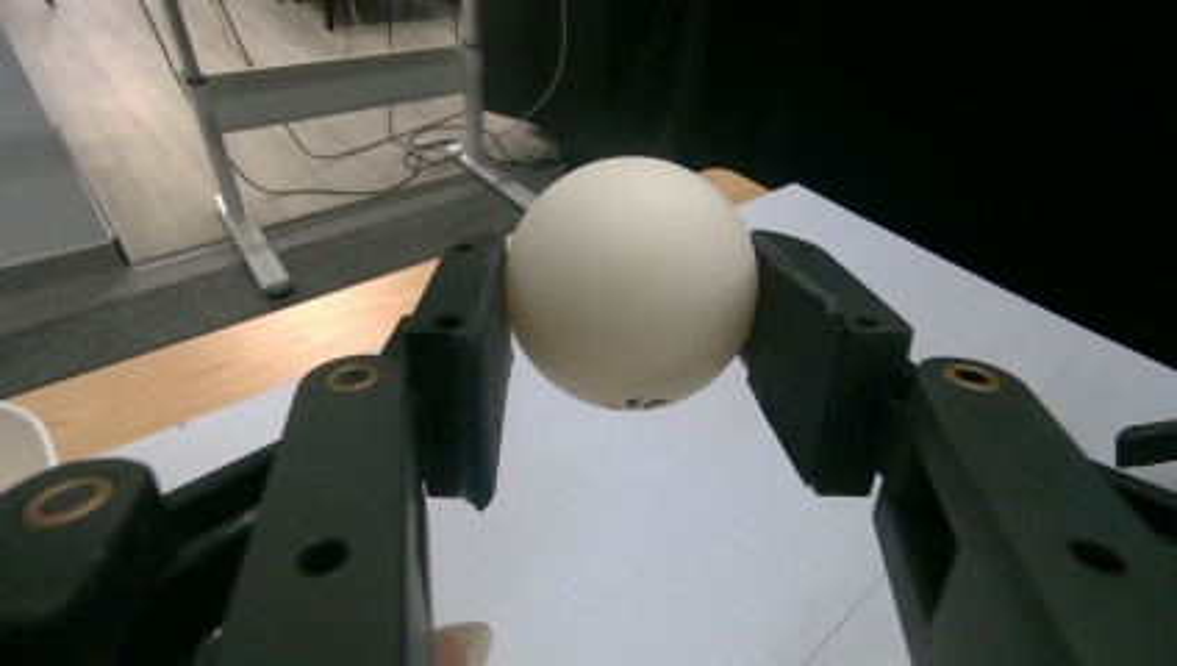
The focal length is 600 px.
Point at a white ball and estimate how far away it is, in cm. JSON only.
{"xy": [631, 281], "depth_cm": 9.9}
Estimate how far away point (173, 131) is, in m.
2.23
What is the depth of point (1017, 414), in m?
0.07
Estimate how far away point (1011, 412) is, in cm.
7.1
